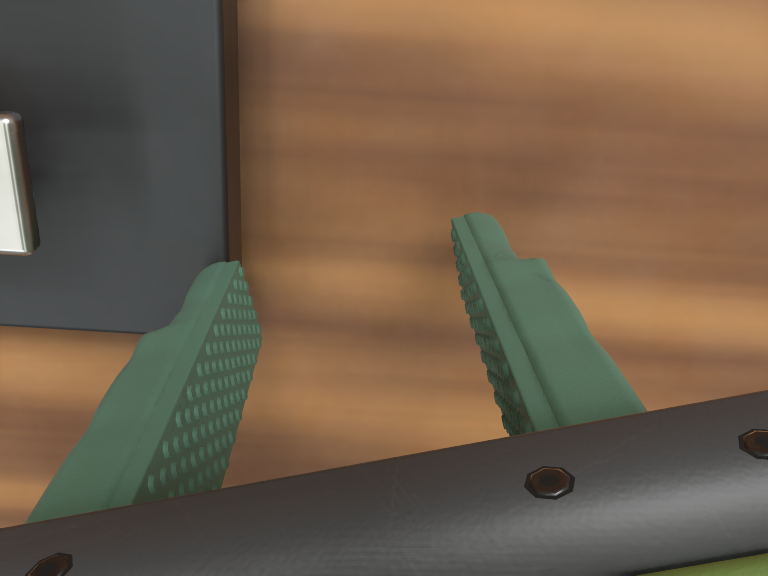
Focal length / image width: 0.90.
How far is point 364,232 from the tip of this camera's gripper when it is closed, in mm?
20

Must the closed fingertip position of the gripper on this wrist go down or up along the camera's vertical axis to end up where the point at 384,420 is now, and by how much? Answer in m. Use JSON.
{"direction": "down", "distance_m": 0.045}

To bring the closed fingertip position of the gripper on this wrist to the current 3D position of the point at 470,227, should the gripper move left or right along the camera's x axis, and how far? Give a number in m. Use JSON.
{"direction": "right", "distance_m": 0.029}

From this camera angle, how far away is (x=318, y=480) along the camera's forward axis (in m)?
0.07

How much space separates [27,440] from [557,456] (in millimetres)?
211

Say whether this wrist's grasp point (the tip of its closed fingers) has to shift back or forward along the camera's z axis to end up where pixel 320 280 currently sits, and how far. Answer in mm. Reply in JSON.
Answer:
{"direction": "forward", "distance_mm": 21}

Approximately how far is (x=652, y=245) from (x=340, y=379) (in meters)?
0.10

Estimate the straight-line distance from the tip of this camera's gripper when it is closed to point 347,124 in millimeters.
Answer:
42

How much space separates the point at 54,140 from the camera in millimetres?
170

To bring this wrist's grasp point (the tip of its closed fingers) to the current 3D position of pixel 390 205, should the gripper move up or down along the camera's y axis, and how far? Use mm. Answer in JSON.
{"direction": "up", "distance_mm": 21}

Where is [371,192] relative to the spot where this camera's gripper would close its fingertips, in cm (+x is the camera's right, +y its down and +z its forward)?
(0.5, -2.5, 1.0)

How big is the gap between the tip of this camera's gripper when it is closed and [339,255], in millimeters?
20

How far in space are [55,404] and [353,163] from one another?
12.5 centimetres

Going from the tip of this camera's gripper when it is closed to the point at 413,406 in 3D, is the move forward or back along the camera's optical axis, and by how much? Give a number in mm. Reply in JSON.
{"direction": "forward", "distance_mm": 38}

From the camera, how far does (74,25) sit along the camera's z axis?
159 mm

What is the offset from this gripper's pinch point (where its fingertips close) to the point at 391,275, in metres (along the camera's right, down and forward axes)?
(0.010, -0.002, 0.020)

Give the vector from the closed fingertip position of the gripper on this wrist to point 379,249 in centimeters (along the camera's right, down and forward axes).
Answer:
(0.7, -0.9, 1.7)

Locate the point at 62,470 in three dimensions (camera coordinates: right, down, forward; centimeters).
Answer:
(-4.9, 2.8, 10.6)

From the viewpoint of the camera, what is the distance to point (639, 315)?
210mm

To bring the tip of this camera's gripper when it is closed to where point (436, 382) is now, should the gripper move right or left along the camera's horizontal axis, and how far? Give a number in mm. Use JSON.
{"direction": "right", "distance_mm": 25}
